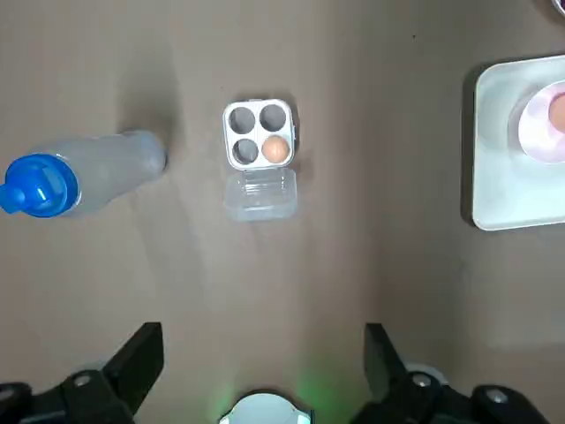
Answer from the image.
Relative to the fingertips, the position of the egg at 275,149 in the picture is higher.
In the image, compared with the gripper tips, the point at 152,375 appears lower.
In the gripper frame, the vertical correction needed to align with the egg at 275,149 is 10.5 centimeters up.
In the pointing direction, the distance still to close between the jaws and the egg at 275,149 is 37.3 centimeters.
